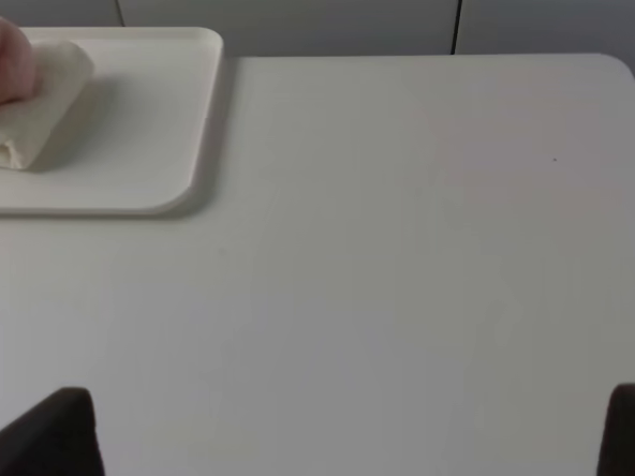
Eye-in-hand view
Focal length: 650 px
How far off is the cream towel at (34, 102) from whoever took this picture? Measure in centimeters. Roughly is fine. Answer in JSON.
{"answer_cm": 56}
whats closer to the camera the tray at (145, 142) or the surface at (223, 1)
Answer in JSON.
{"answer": "tray at (145, 142)"}
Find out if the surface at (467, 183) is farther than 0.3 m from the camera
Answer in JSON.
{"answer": true}
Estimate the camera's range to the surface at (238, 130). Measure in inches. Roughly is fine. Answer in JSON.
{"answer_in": 22}
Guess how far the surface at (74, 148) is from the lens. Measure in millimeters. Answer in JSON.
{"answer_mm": 548}
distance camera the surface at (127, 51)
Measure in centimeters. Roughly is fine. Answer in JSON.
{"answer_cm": 63}
